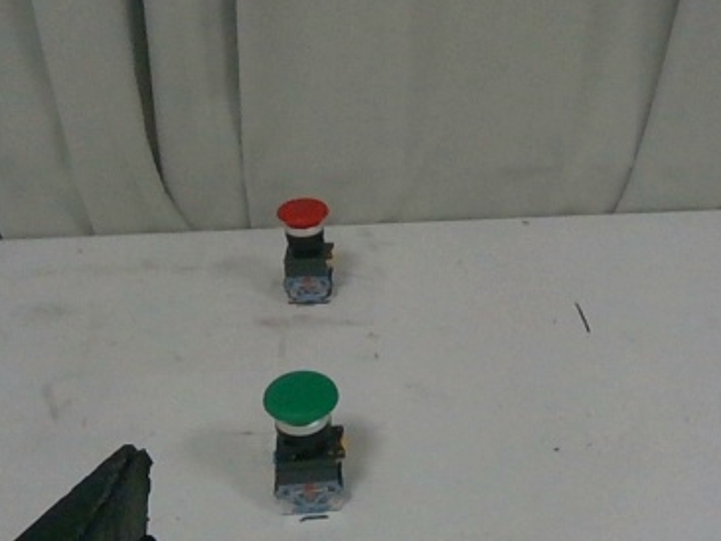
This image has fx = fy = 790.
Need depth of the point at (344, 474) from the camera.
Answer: Approx. 0.455 m
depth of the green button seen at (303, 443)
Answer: Approx. 0.399 m
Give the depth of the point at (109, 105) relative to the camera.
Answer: Approx. 0.629 m
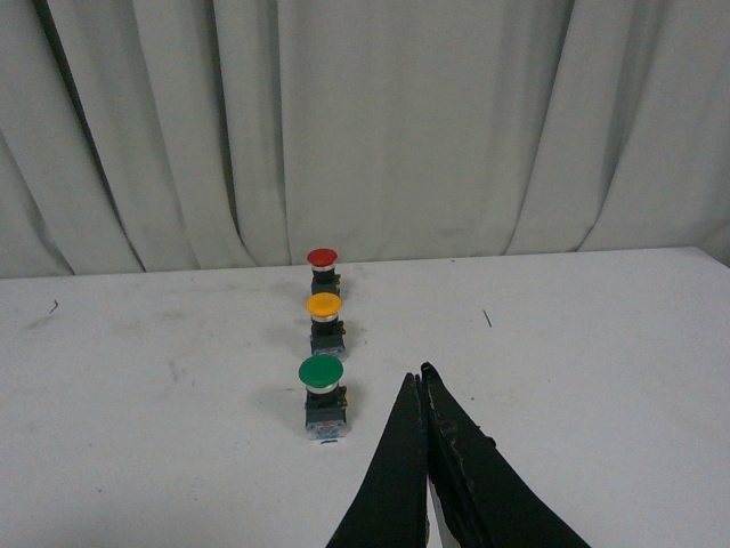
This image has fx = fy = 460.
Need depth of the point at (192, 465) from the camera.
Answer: Approx. 0.399 m
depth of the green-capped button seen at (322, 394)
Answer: Approx. 0.382 m
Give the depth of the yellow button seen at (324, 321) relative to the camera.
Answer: Approx. 0.473 m
